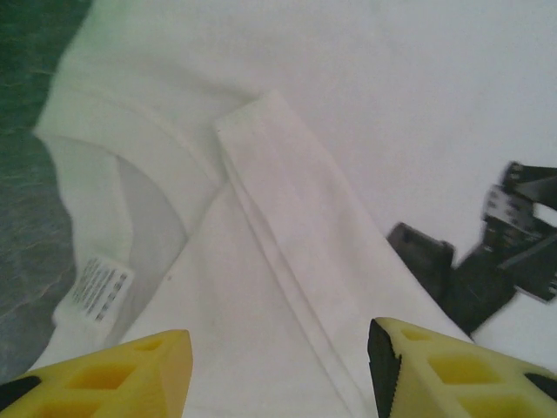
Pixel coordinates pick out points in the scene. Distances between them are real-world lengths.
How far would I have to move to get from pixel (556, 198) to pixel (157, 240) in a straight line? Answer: around 0.210 m
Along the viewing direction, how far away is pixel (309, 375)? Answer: around 0.180 m
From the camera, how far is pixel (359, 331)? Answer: around 0.180 m
